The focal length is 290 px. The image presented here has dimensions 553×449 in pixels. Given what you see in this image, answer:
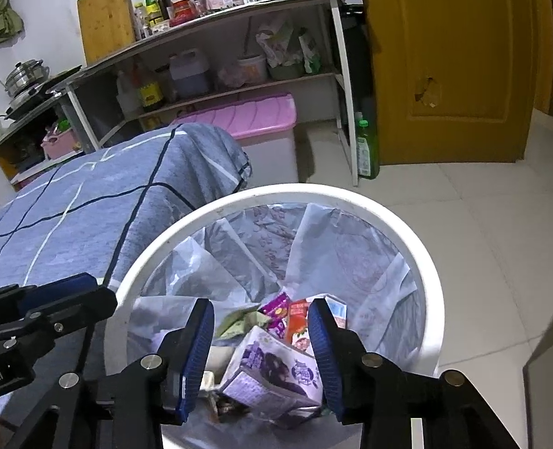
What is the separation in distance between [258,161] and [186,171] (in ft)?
1.93

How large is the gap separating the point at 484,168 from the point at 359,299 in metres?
1.23

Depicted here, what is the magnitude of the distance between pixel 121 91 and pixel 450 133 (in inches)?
57.23

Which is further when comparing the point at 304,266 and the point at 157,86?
the point at 157,86

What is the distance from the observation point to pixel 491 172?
1.00m

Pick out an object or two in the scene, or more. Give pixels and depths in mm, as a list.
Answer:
- pink-lidded box (256, 120): 926 mm
- purple drink carton (270, 377): 180 mm
- blue checked cloth (76, 212): 331 mm
- green bottle (367, 152): 1013 mm
- crumpled green wrapper (235, 322): 258 mm
- white round bin (433, 282): 159 mm

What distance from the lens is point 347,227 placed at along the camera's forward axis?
0.25 m

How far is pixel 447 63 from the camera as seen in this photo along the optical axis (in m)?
0.81

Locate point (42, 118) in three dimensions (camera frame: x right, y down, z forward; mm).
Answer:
(-1127, -542, 967)

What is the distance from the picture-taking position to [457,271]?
2.340 feet

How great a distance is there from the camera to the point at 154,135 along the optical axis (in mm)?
464

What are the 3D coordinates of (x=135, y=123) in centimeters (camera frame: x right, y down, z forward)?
(-71.0, -52.3, 126.1)

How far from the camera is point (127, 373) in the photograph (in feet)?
0.22

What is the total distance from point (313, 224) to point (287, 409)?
16.4 cm

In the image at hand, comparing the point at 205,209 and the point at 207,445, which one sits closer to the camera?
the point at 207,445

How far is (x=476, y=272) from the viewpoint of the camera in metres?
0.69

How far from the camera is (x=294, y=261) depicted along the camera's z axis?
30.2 cm

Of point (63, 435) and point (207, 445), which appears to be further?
point (207, 445)
